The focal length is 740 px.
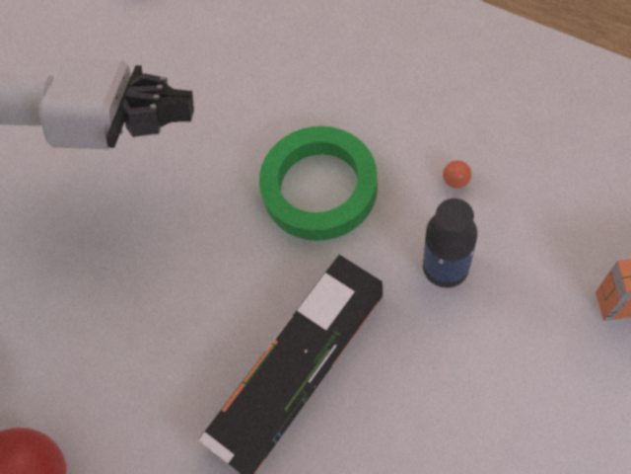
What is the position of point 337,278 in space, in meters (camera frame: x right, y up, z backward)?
(0.019, -0.036, -0.640)

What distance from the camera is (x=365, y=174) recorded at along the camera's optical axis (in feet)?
2.285

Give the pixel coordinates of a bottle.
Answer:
[450,243]

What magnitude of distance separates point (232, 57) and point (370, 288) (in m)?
0.319

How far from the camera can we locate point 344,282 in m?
0.638

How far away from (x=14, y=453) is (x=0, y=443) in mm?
16

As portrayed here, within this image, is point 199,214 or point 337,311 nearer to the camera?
point 337,311

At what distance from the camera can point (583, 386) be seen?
619 mm

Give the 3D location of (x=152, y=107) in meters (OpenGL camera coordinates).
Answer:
(-0.131, 0.104, -0.598)

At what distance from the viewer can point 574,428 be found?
1.989 ft

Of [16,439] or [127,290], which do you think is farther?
[127,290]

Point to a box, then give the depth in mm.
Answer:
(293, 366), 611 mm

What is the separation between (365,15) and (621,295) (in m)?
0.406

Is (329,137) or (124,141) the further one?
(124,141)

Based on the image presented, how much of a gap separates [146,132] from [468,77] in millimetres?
341

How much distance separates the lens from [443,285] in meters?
0.663

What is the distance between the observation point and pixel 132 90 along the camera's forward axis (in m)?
0.618

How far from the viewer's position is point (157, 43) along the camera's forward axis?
32.17 inches

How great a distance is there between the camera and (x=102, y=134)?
59.4 centimetres

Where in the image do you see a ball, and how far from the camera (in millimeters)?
(456,174), 686 millimeters
